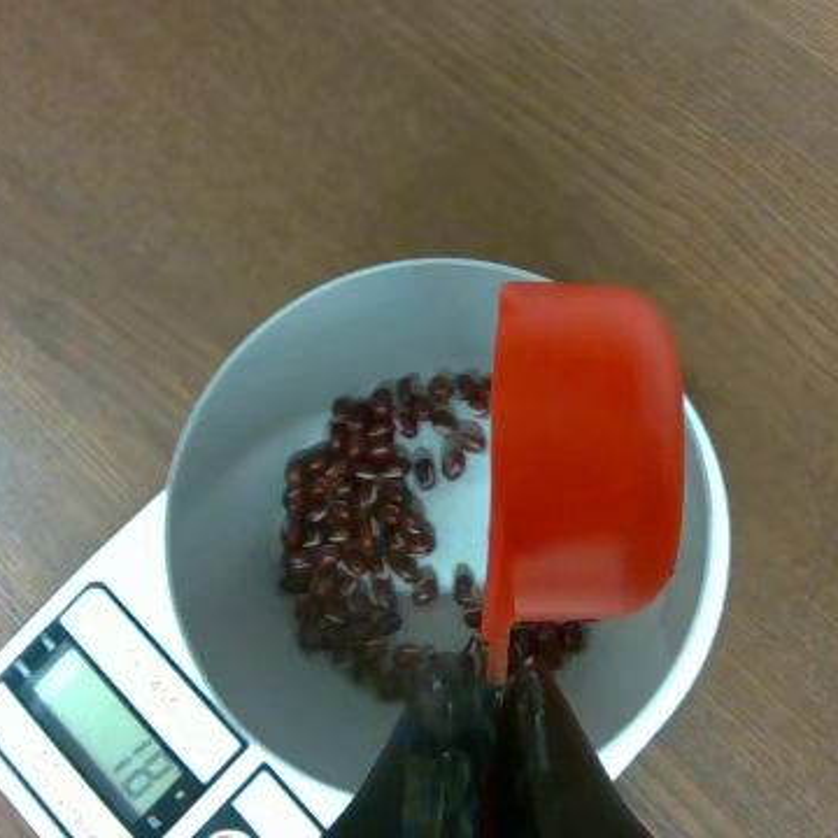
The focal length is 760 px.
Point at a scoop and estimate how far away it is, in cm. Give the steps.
Location: (587, 382)
Opposite edges: (580, 621), (593, 288)
Apparent span = √((593 − 580)² + (621 − 288)²) = 333 px
Actual span ≈ 4.7 cm
Depth = focal length × actual span / apparent span = 760 × 4.7 / 333 = 10.7 cm
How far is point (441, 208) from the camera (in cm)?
27.7
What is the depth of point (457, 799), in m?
0.06
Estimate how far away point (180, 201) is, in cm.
27.7
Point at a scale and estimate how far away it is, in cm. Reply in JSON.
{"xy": [101, 736], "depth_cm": 21.5}
